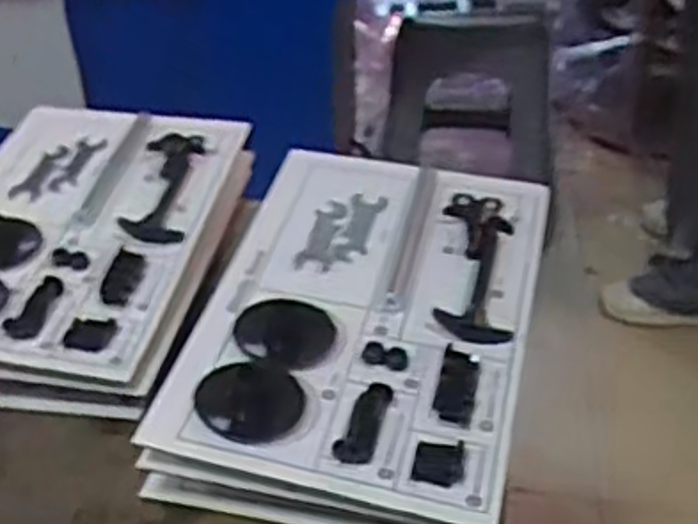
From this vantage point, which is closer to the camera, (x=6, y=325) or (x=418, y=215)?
(x=6, y=325)

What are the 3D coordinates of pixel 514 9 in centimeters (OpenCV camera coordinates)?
(36.0, -55.2, 227.2)

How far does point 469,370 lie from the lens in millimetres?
680

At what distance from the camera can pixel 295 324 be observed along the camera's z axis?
707mm

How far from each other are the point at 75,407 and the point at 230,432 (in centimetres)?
16.1

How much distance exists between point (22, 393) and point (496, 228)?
1.286 feet

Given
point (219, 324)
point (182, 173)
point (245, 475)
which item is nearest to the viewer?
point (245, 475)

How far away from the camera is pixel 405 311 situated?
720 millimetres

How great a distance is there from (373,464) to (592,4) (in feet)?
7.836

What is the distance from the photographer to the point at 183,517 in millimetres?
628

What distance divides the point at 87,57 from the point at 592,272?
3.820 feet

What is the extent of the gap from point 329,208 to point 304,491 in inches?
11.75

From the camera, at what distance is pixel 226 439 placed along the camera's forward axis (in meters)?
0.607

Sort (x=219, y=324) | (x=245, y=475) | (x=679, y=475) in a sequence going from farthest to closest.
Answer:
(x=679, y=475)
(x=219, y=324)
(x=245, y=475)

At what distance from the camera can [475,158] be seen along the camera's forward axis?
2.733 metres

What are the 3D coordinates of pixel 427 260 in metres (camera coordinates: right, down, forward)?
(0.059, -0.001, 0.770)

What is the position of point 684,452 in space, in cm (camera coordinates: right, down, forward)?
(57.4, 32.7, 173.5)

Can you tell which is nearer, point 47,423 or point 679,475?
point 47,423

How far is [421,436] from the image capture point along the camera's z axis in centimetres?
63.0

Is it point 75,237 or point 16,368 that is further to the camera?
point 75,237

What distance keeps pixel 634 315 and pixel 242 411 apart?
5.308 ft

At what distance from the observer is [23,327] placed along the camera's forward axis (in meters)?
0.717

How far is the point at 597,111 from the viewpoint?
2787 mm
